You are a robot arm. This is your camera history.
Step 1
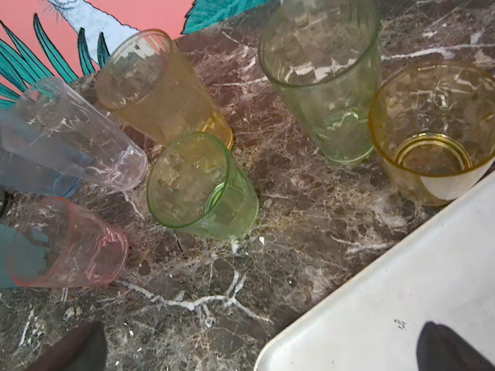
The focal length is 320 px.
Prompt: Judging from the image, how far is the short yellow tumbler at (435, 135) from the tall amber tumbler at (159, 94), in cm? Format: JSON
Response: {"result_cm": 24.4}

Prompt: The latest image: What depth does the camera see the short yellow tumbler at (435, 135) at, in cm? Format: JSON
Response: {"result_cm": 28.3}

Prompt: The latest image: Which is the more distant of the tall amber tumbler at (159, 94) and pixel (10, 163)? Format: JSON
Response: {"result": "pixel (10, 163)"}

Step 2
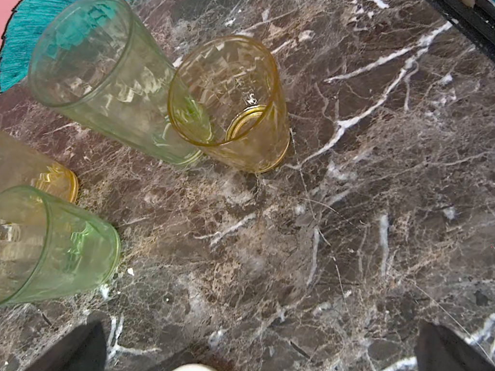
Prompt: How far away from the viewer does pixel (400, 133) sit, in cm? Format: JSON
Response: {"result_cm": 26.2}

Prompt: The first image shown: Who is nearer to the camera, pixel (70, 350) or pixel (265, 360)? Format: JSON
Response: {"result": "pixel (70, 350)"}

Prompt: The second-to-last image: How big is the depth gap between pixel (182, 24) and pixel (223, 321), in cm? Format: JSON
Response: {"result_cm": 18.5}

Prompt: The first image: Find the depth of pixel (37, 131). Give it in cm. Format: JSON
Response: {"result_cm": 33.9}

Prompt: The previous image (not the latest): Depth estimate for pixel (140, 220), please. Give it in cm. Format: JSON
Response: {"result_cm": 41.2}

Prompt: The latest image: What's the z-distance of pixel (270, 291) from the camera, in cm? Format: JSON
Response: {"result_cm": 26.7}

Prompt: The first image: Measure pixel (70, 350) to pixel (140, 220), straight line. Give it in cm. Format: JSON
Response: {"result_cm": 33.7}

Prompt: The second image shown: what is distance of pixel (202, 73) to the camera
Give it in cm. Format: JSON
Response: {"result_cm": 25.4}

